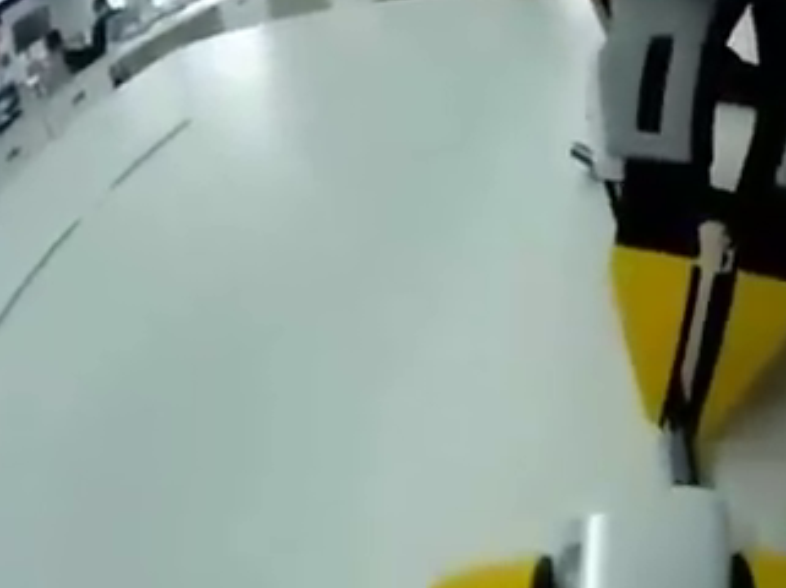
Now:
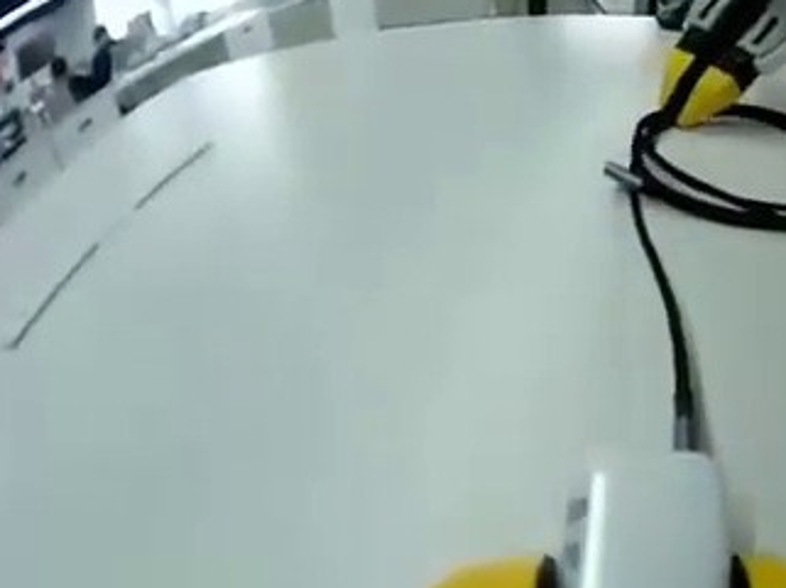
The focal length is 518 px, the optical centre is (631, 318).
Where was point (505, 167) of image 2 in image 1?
[478, 149]
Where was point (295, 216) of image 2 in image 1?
[269, 198]
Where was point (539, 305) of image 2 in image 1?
[499, 294]
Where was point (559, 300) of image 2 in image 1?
[519, 289]
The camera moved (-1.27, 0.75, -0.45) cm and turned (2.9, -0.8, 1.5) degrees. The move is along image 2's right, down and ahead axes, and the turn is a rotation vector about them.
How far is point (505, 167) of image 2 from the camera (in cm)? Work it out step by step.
Match in image 1: (478, 149)
Lens distortion: too large to triangulate
Estimated depth ≈ 29.3 cm
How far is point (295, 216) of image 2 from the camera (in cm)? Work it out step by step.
Match in image 1: (269, 198)
Lens distortion: too large to triangulate
Estimated depth ≈ 26.0 cm
